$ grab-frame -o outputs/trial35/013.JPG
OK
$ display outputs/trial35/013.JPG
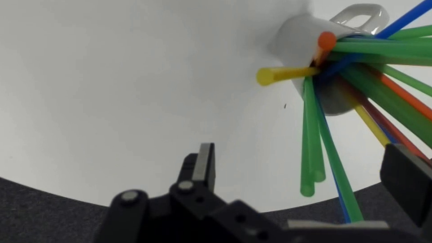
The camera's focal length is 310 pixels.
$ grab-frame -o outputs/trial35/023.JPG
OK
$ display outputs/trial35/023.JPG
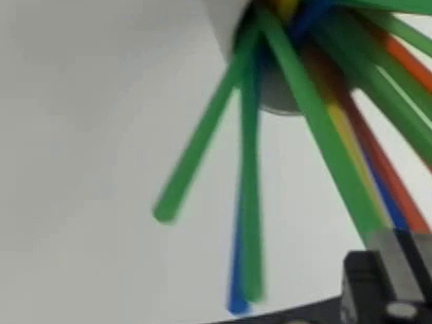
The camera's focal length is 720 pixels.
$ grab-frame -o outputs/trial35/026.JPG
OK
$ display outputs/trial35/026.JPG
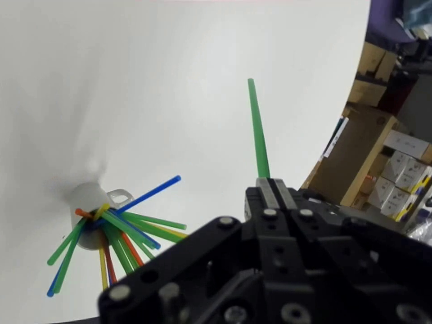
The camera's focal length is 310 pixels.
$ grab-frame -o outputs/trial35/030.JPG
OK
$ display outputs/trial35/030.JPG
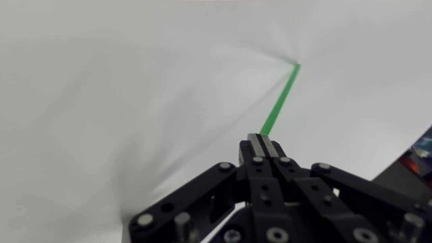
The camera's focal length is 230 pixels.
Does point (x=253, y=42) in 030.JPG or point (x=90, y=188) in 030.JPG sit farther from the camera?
Point (x=90, y=188) in 030.JPG
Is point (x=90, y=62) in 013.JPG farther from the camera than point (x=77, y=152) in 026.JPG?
No
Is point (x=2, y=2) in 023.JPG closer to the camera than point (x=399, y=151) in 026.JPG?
Yes
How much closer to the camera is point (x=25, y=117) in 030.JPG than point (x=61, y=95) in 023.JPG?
17.7 centimeters
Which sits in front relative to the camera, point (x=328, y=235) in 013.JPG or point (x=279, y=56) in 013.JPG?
Point (x=328, y=235) in 013.JPG
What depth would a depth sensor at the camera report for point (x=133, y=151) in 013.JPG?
41.5 centimeters
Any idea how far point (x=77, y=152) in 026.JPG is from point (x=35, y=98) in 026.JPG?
11.5 centimeters
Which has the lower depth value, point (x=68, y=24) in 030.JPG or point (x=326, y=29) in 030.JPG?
Point (x=68, y=24) in 030.JPG
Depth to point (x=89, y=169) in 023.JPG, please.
48.7 centimeters
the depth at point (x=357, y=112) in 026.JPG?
222.5 centimeters
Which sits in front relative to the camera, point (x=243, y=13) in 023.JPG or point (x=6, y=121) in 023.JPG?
Point (x=243, y=13) in 023.JPG
